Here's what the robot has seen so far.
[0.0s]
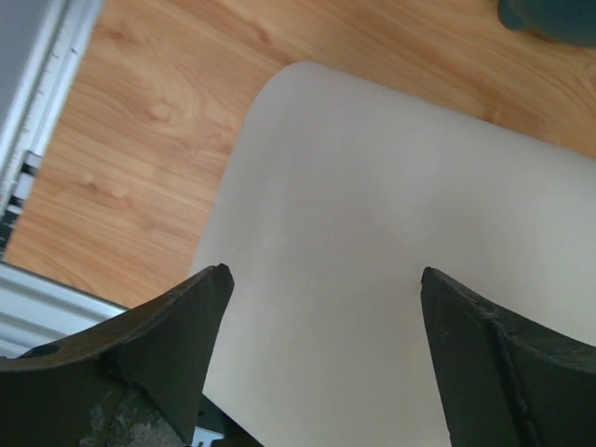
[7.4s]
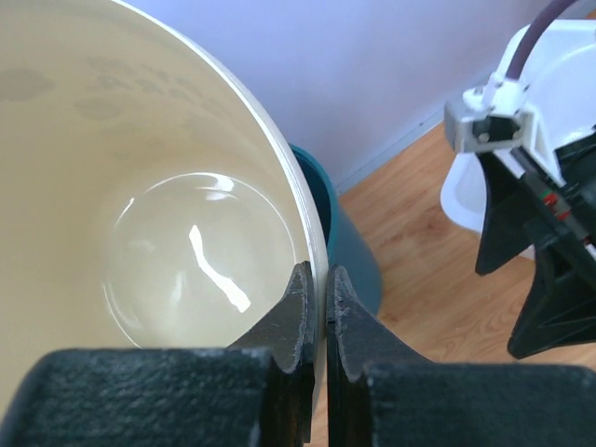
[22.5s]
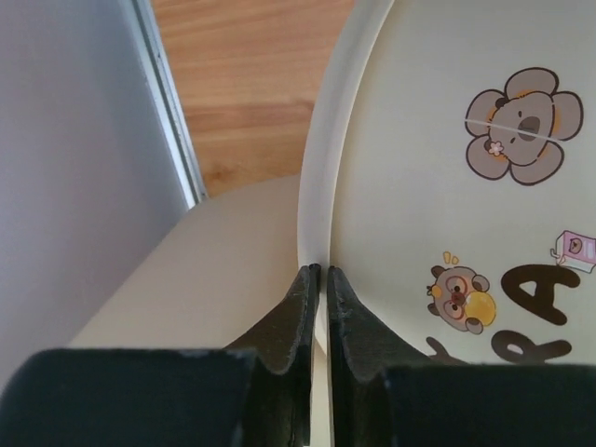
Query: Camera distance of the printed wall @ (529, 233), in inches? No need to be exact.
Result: 5
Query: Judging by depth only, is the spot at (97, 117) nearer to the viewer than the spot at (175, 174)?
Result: yes
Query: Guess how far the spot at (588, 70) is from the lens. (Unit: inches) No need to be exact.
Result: 4
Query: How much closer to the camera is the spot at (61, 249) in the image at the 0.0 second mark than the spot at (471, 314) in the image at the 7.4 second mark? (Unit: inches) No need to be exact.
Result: 8
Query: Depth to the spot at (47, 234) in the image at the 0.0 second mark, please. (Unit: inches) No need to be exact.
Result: 14
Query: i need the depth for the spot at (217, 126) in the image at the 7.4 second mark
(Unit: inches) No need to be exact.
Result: 7
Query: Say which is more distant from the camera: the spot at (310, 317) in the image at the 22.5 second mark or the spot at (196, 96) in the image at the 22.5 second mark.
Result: spot at (196, 96) in the image at the 22.5 second mark
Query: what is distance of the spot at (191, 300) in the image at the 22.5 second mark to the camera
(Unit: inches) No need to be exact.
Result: 10
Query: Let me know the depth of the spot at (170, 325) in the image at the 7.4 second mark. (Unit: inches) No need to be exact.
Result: 9
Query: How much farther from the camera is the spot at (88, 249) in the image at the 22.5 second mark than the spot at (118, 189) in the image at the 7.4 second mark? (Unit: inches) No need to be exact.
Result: 3
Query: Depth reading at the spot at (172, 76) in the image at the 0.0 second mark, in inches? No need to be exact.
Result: 13
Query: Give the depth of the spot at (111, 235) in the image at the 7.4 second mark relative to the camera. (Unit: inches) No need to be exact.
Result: 10
